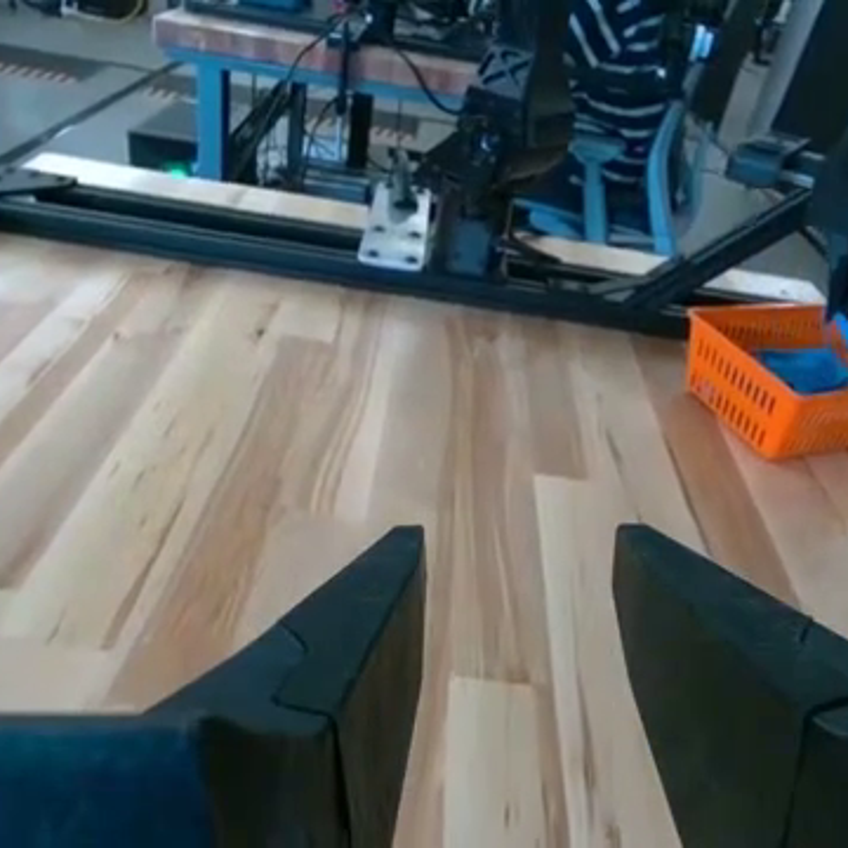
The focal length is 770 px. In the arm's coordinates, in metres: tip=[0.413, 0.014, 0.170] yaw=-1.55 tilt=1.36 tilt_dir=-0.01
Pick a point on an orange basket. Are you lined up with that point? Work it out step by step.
Orange basket: at (787, 422)
Going straight down, the gripper lands: below the picture
Gap right in the picture ≈ 0.205 m
Gap up in the picture ≈ 0.308 m
Picture right, in the arm's axes = (cos(yaw), sin(yaw)) = (cos(-1.55), sin(-1.55)) = (0.021, -1.000)
Picture up, in the arm's axes = (-sin(yaw), cos(yaw)) = (1.000, 0.021)
Move = gap right · picture right + gap up · picture up = 0.205 · (0.021, -1.000) + 0.308 · (1.000, 0.021) = (0.312, -0.199) m
New position = tip + move = (0.413, 0.014) + (0.312, -0.199) = (0.725, -0.185) m
Length of the move = √(0.312² + (-0.199)²) = 0.370 m
Lined up (within 0.02 m)? 0.370 ≥ 0.02, so no
